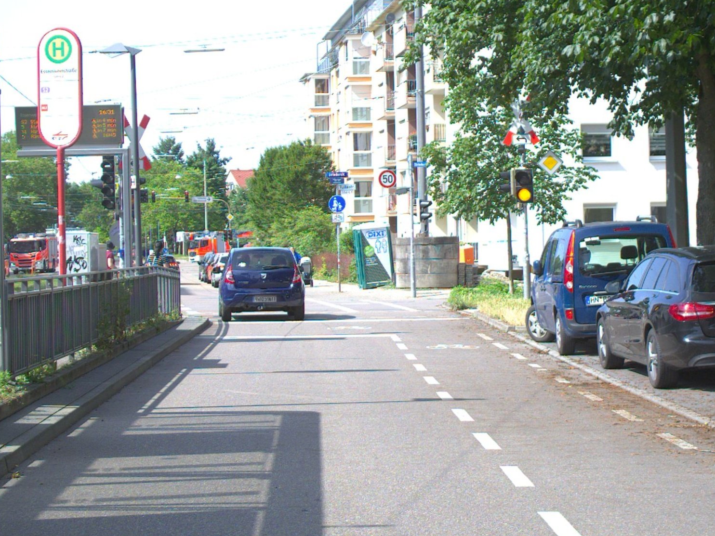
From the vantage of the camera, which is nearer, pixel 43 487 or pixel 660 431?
pixel 43 487

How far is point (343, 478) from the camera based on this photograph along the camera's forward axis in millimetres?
10917

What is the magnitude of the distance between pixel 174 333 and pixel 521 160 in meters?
16.2

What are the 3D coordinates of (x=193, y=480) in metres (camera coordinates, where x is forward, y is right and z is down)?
(10.92, -1.09, 1.40)

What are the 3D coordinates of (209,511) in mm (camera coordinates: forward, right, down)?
(9558, -859, 1399)

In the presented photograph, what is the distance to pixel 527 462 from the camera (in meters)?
11.7

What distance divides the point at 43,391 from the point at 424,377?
6.05 metres

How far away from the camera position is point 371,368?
815 inches

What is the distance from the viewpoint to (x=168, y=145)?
1419 inches

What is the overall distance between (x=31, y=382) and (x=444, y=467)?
495 cm

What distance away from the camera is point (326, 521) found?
9.24m

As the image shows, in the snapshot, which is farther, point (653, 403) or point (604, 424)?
point (653, 403)

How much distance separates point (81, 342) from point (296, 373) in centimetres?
301

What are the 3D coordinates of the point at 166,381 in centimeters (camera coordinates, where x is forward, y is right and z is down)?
(1871, -217, 128)

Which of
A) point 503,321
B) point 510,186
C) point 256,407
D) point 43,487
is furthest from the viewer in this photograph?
point 510,186

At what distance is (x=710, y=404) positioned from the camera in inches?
628

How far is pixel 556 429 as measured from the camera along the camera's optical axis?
45.8 ft

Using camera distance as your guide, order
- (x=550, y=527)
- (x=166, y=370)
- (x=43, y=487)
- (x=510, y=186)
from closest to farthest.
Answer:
(x=550, y=527) → (x=43, y=487) → (x=166, y=370) → (x=510, y=186)

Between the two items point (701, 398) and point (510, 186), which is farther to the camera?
point (510, 186)

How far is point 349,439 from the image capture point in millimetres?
13161

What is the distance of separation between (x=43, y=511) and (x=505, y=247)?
5586cm

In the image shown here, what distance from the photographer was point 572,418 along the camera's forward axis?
14.9 metres

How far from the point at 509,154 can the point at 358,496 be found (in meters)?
31.3
